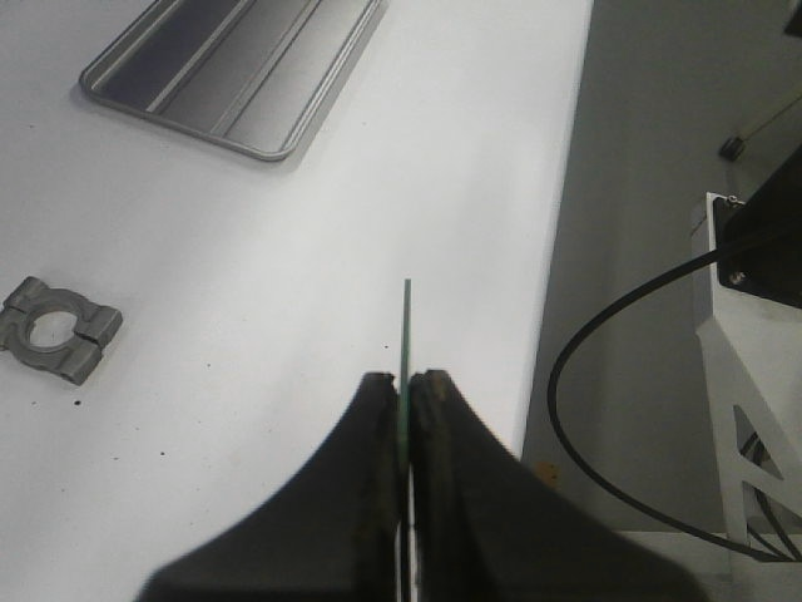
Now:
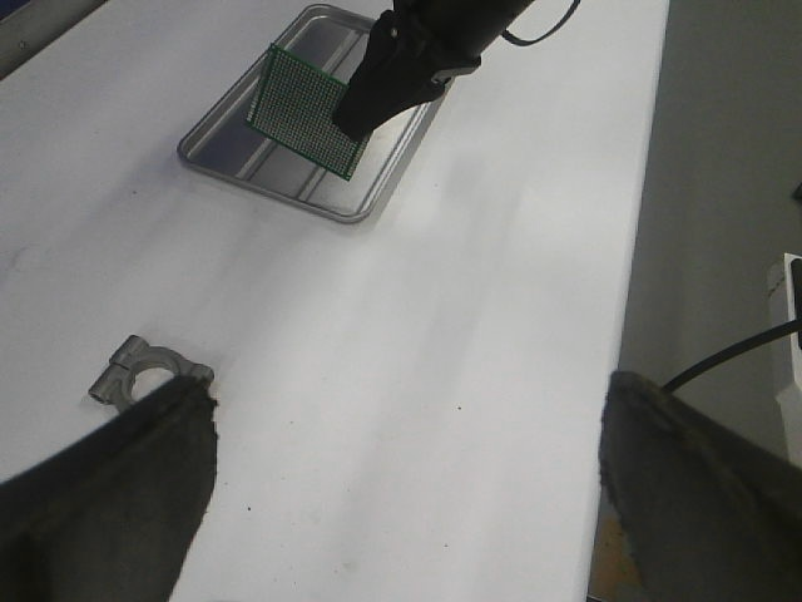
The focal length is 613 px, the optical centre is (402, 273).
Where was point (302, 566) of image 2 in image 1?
[219, 508]
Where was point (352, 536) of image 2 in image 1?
[273, 476]
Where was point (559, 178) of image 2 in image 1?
[490, 118]
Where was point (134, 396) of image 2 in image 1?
[34, 341]
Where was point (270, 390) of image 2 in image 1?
[184, 333]
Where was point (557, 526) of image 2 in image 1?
hidden
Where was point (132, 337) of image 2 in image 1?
[29, 279]
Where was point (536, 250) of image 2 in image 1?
[466, 189]
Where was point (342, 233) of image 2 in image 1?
[263, 172]
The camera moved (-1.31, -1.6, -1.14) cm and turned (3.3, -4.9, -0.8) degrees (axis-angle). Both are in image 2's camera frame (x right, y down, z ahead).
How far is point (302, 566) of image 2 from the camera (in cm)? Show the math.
Same point in image 1: (219, 508)
Lens distortion: small
Without the rotation = (219, 508) rotated by (-3.3, 4.9, 0.8) degrees = (268, 542)
Parallax in x = 268 - 302 = -34 px
Pixels from centre = 268 - 402 = -134 px
Depth = (focal length * move right - pixels from centre * move ahead) / parallax = (613 * (-1.31) - (-134) * (-1.14)) / (-34) = (-803.03 - 152.76) / (-34) = -955.79 / (-34) = 28.1 cm
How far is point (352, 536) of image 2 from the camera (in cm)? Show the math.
Same point in image 1: (273, 476)
Lens distortion: small
Without the rotation = (273, 476) rotated by (-3.3, 4.9, 0.8) degrees = (322, 511)
Parallax in x = 322 - 352 = -30 px
Pixels from centre = 322 - 402 = -80 px
Depth = (focal length * move right - pixels from centre * move ahead) / parallax = (613 * (-1.31) - (-80) * (-1.14)) / (-30) = (-803.03 - 91.2) / (-30) = -894.23 / (-30) = 29.8 cm
